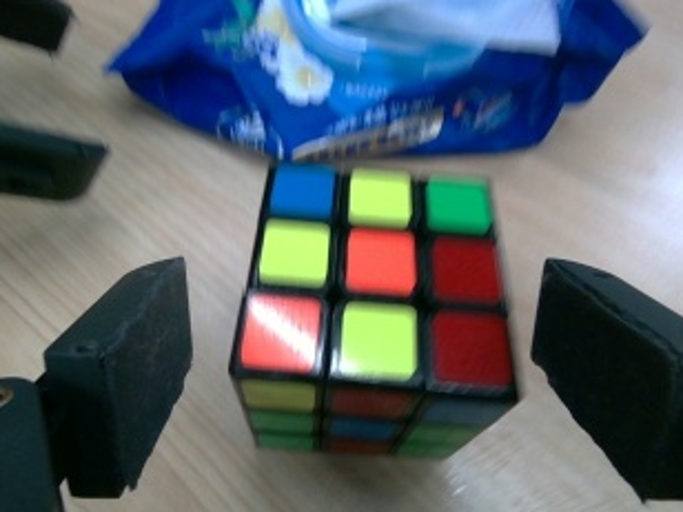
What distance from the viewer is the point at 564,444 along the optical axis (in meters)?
0.132

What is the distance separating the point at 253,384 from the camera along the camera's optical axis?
86mm

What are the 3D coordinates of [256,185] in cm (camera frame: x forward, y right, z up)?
(17.5, -3.1, 2.6)

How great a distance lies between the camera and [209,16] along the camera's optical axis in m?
0.189

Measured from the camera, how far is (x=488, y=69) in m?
0.167

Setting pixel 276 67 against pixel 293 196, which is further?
pixel 276 67

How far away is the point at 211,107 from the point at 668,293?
0.174 metres

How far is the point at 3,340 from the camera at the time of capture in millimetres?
136

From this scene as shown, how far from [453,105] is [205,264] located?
0.106 m

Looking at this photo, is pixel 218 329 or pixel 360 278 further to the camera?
pixel 218 329

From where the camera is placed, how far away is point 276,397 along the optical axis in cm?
9.2

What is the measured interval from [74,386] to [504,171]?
0.166 metres

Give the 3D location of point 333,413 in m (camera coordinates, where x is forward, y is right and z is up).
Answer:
(0.097, -0.002, -0.032)

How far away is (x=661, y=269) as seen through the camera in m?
0.166

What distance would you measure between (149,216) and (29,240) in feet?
0.128

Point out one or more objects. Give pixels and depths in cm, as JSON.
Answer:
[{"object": "colour-scrambled puzzle cube", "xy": [375, 291], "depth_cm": 9.4}]

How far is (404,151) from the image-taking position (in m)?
0.186
